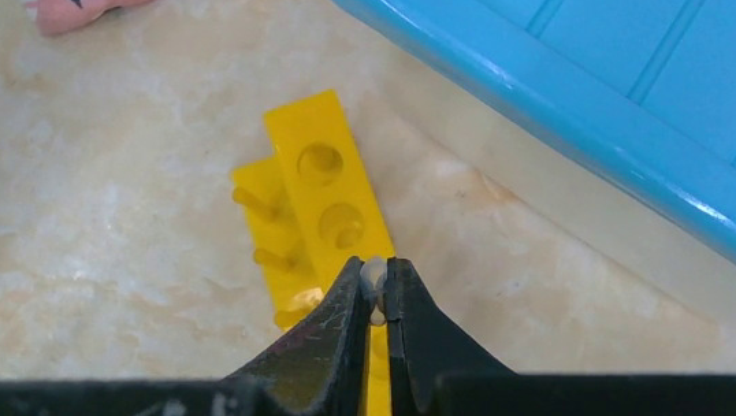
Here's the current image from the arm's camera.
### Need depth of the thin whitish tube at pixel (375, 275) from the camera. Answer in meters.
0.132

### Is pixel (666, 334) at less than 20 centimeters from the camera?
no

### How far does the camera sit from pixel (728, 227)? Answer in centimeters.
18.6

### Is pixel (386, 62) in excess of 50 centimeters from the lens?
no

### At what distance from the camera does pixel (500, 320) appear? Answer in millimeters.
363

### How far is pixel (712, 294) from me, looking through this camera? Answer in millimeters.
334

